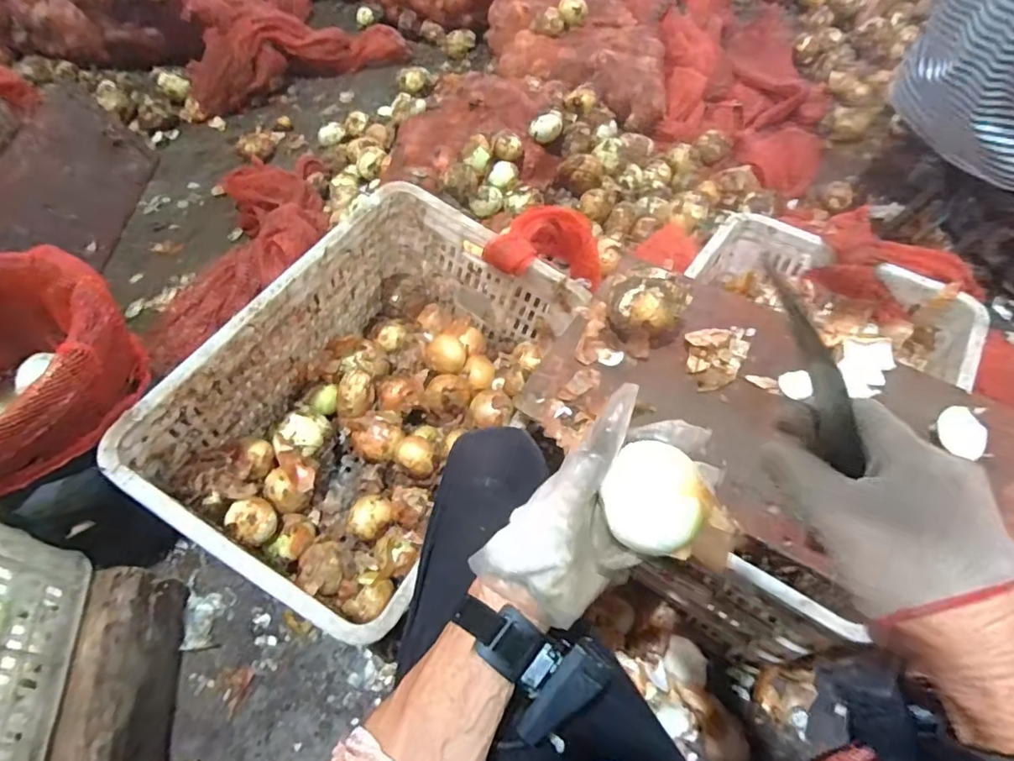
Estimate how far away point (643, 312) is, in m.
0.616
